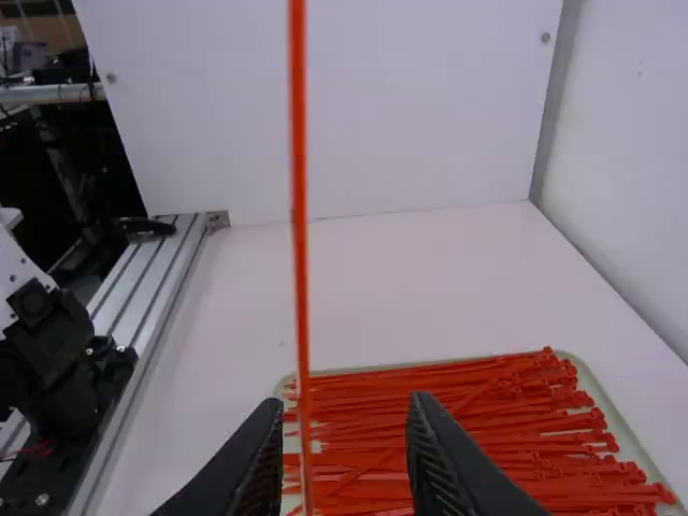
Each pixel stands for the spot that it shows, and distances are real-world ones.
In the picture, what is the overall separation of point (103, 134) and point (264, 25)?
4.614 feet

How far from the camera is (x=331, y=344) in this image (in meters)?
0.57

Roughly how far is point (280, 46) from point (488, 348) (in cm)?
56.8

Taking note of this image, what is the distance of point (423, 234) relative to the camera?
2.596 ft

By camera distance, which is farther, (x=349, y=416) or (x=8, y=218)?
(x=8, y=218)

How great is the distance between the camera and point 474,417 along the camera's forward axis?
0.46m

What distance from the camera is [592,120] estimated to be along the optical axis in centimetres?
68.5

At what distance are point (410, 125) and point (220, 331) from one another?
492mm

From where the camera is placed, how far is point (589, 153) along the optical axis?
0.70 meters

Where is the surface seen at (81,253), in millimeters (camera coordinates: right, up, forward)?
(-1310, 49, 2073)

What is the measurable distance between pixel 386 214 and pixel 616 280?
0.42 metres

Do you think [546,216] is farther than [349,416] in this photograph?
Yes

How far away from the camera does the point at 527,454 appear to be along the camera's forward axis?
0.42m

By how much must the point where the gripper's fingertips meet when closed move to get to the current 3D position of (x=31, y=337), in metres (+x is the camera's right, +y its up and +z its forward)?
(-0.260, -0.026, 0.250)

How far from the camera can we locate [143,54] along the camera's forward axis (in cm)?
68.0

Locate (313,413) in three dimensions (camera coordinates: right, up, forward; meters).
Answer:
(-0.036, -0.171, 0.478)

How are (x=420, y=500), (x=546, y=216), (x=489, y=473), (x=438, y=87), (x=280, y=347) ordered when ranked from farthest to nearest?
(x=546, y=216), (x=438, y=87), (x=280, y=347), (x=420, y=500), (x=489, y=473)

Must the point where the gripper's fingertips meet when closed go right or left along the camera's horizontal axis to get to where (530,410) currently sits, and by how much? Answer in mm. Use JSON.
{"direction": "right", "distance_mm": 201}

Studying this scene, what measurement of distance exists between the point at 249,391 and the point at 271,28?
1.826 ft

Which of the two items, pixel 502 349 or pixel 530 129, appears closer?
pixel 502 349

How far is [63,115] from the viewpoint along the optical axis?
1.71m

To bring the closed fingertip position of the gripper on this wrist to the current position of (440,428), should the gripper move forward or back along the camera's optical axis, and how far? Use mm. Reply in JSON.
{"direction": "back", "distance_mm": 19}

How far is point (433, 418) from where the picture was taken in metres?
0.08

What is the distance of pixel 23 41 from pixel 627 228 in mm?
2788

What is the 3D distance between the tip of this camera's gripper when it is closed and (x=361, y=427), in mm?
388

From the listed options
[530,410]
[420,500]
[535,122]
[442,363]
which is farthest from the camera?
[535,122]

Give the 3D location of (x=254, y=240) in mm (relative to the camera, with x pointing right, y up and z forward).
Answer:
(-176, 44, 815)
